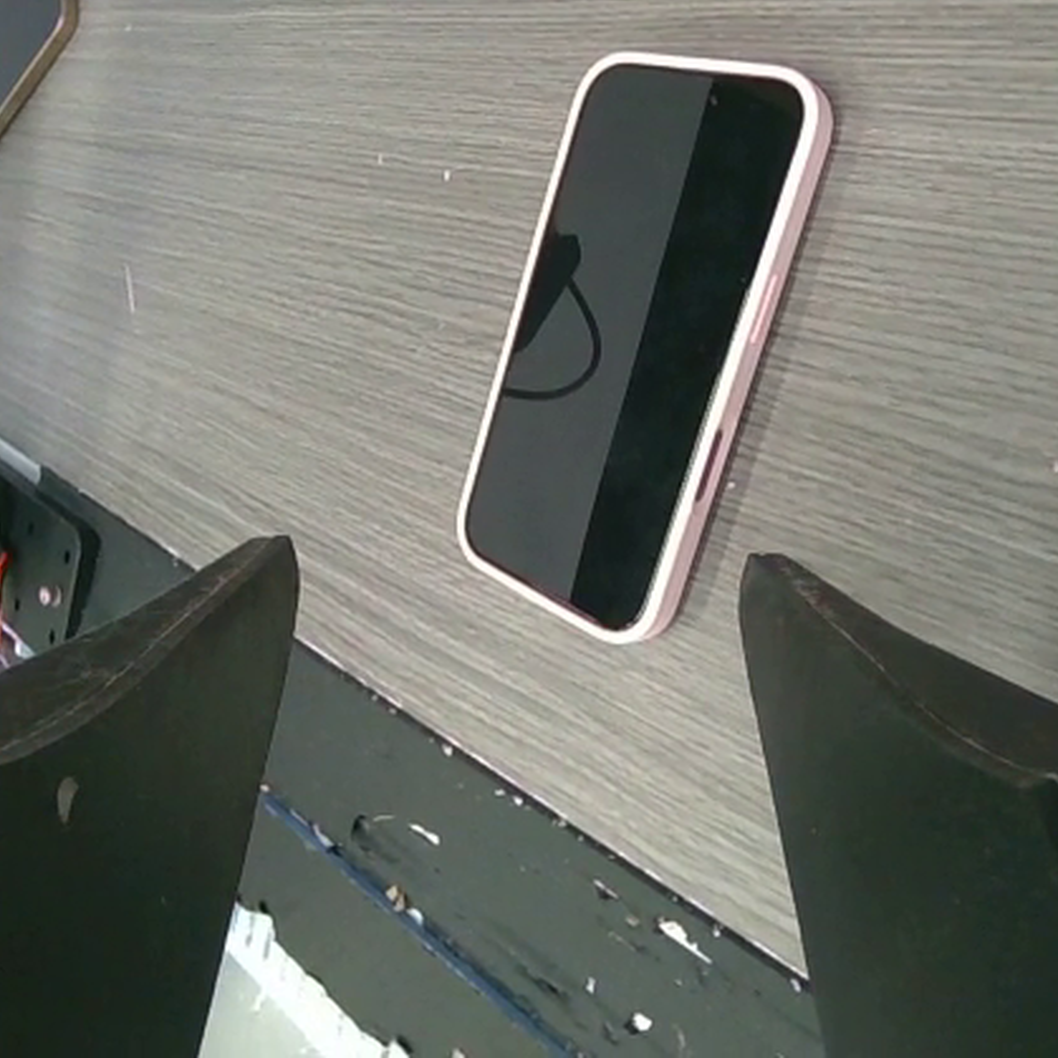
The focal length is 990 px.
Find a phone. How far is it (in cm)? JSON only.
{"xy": [688, 162], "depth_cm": 24.9}
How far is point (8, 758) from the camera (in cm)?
6.8
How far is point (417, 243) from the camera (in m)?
0.327
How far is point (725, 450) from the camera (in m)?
0.248
